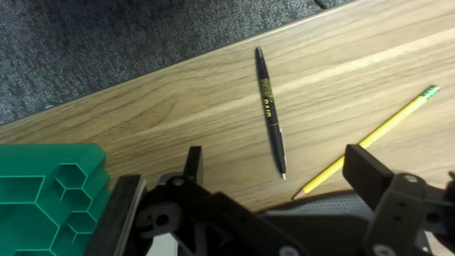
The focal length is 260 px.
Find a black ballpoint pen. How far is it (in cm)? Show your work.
Position in the image: (269, 113)
Opposite edges: (257, 47), (284, 179)
Apparent span = √((284 − 257)² + (179 − 47)²) = 135 px
True span ≈ 13.6 cm
Depth = focal length × true span / apparent span = 260 × 13.6 / 135 = 26.2 cm
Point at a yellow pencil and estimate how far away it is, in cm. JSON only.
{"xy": [383, 127], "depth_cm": 25.2}
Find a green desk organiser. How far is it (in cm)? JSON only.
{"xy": [52, 160], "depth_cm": 23.4}
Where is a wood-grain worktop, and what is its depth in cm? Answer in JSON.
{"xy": [153, 121], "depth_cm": 25.8}
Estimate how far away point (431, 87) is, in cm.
24.0
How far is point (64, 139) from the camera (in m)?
0.267
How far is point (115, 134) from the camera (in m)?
0.264
